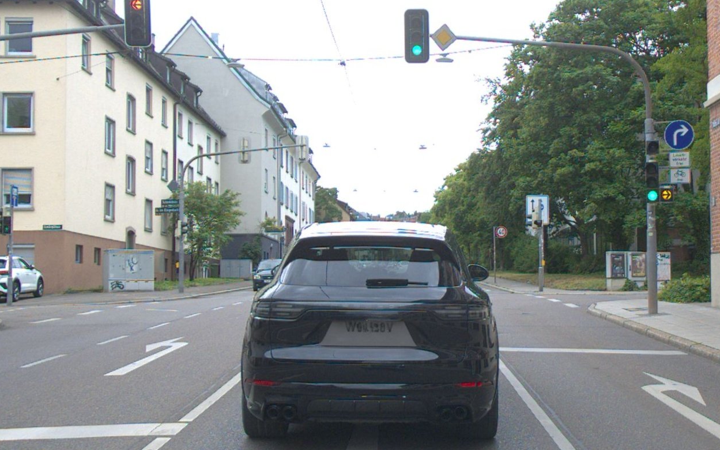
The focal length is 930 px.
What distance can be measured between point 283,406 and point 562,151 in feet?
132

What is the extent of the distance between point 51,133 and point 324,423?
112 ft

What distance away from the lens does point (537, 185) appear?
1695 inches

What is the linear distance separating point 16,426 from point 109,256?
102 feet

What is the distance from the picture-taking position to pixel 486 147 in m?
55.4

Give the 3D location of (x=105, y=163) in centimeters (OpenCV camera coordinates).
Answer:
(-1134, -261, 4272)

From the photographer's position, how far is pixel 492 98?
5387cm

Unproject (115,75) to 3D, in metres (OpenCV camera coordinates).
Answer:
(-11.35, -6.65, 44.47)

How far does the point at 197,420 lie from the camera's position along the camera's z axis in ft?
26.5

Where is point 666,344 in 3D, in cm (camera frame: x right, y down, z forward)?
(489, 182, 1452)

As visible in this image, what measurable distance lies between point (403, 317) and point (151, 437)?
8.41ft

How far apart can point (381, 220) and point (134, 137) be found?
4118cm

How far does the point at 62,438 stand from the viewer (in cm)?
757

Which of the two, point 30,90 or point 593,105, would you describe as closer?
point 30,90

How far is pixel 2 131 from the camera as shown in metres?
38.2

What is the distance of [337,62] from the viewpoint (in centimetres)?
2834

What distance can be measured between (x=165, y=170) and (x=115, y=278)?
52.6ft

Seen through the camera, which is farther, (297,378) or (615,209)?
(615,209)

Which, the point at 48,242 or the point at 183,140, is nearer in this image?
the point at 48,242

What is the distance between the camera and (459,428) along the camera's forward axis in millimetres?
6692

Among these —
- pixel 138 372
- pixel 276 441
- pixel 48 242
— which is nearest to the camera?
pixel 276 441

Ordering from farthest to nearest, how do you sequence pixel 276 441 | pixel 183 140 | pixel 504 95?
pixel 183 140 → pixel 504 95 → pixel 276 441

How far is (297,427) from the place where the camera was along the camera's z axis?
6.52 m
